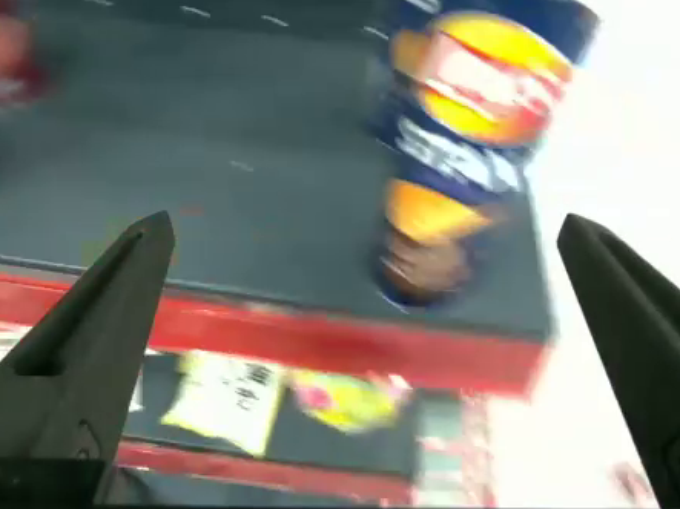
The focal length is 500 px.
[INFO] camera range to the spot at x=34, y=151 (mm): 376
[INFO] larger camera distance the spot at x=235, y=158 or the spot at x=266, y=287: spot at x=235, y=158
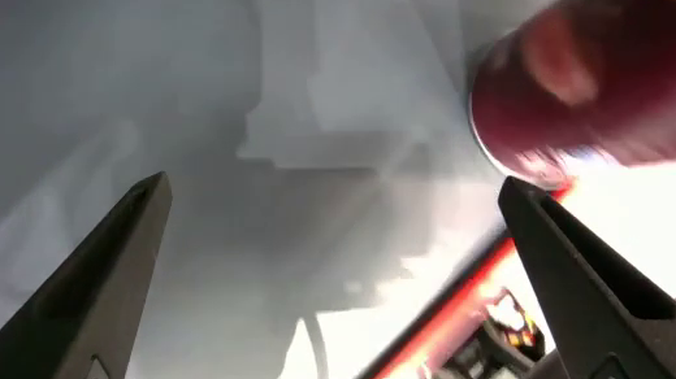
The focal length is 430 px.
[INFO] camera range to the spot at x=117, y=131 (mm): 161
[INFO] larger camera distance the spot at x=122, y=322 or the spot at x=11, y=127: spot at x=11, y=127
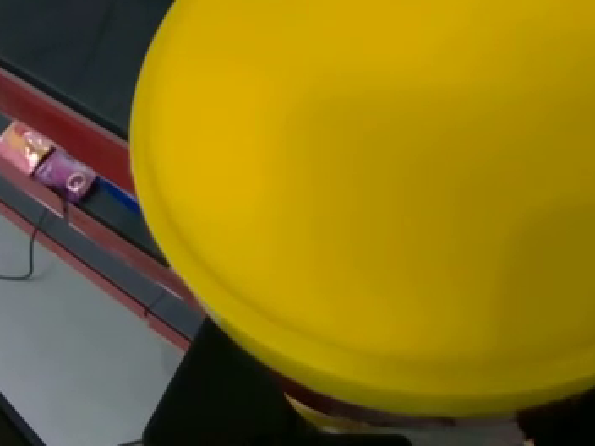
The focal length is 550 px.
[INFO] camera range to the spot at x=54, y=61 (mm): 497
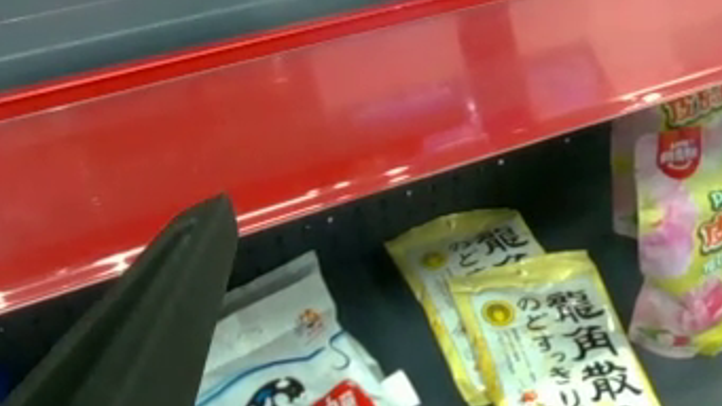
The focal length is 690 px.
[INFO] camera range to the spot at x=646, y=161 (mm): 465
